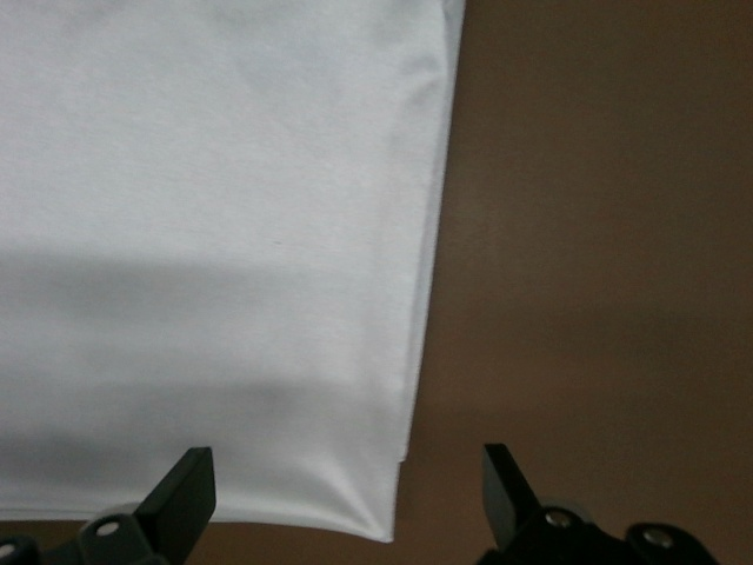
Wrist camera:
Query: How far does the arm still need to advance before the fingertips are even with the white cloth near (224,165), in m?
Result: 0.087
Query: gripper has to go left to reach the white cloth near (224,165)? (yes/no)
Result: yes
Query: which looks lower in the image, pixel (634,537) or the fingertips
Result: pixel (634,537)
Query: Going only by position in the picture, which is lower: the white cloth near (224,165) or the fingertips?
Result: the fingertips
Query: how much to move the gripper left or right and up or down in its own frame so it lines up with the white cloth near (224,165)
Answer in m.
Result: 0.069 left and 0.113 up
